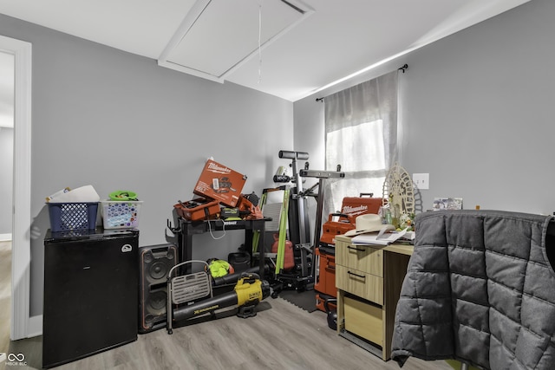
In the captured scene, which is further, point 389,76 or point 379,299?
point 389,76

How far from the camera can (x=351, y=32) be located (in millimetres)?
2217

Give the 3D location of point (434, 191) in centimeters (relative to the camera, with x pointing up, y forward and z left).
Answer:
(-5, 231, -136)

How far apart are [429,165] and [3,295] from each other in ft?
14.0

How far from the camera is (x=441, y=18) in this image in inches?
79.6

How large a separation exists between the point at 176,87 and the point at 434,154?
262 centimetres

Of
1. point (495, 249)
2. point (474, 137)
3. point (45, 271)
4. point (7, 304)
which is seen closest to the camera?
point (495, 249)

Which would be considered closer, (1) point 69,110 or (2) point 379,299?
(2) point 379,299

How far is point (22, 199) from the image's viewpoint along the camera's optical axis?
2053mm

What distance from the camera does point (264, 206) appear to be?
11.5 ft

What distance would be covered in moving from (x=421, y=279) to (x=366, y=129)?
7.09ft

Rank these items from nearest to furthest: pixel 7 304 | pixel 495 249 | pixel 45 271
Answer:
pixel 495 249 → pixel 45 271 → pixel 7 304

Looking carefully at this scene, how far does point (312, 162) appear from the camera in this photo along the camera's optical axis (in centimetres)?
355

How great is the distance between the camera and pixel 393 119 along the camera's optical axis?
2.58 metres

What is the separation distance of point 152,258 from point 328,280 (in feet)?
5.03

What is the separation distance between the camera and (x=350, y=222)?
8.34ft

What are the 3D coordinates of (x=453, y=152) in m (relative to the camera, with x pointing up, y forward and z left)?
(0.27, 2.20, -1.44)

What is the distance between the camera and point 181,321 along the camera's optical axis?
7.32 ft

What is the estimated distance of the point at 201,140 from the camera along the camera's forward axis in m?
3.03

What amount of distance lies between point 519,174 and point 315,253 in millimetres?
1769

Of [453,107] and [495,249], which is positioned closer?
[495,249]

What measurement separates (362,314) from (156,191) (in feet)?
7.17

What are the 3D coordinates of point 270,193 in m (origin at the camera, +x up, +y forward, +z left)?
(-0.12, 3.64, 0.09)
